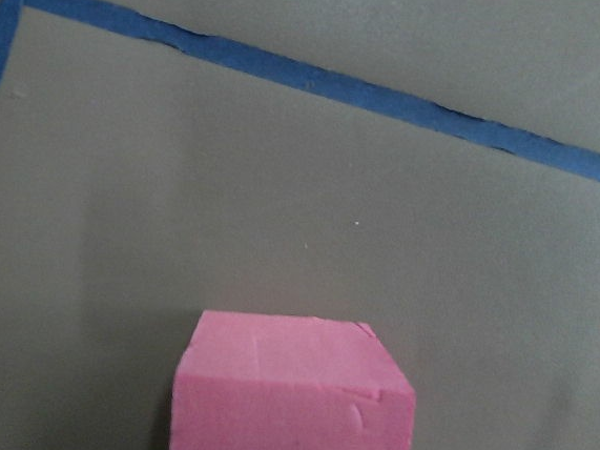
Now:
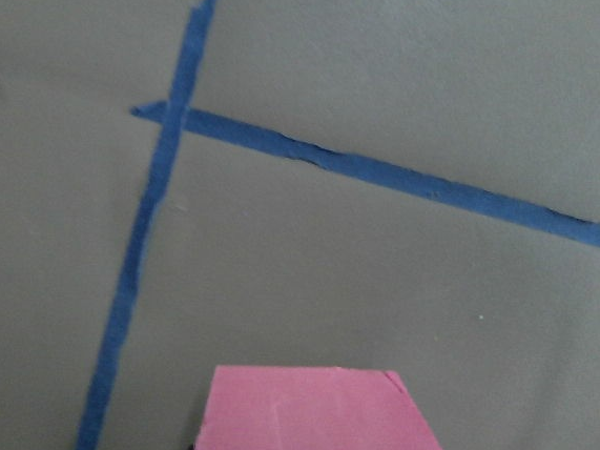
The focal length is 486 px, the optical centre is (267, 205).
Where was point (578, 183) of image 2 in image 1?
[468, 76]
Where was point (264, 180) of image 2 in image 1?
[116, 64]
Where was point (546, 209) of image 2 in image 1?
[433, 104]
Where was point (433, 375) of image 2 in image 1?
[304, 289]
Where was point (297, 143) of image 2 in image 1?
[155, 23]
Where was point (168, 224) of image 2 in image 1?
[5, 113]
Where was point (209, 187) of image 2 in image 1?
[53, 71]
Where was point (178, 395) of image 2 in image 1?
[14, 310]
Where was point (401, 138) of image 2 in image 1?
[273, 20]
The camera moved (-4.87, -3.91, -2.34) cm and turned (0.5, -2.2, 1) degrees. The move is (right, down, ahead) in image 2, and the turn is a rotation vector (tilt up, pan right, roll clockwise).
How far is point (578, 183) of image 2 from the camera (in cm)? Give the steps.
In image 1: (468, 76)
Lens distortion: small
With the camera's turn undone = (468, 76) rotated by (-0.5, 2.2, -1) degrees = (487, 75)
Disparity in y = 75 - 183 = -108 px
Pixels from centre = 75 - 205 = -130 px
Depth = (focal length * move down - pixels from centre * move ahead) / disparity = (486 * (-3.91) - (-130) * (-2.34)) / (-108) = (-1900.26 - 304.2) / (-108) = -2204.46 / (-108) = 20.4 cm
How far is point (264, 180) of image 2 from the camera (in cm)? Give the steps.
In image 1: (116, 64)
Lens distortion: small
With the camera's turn undone = (116, 64) rotated by (-0.5, 2.2, -1) degrees = (134, 73)
Disparity in x = 134 - 264 = -130 px
Pixels from centre = 134 - 267 = -133 px
Depth = (focal length * move right - pixels from centre * move ahead) / disparity = (486 * (-4.87) - (-133) * (-2.34)) / (-130) = (-2366.82 - 311.22) / (-130) = -2678.04 / (-130) = 20.6 cm
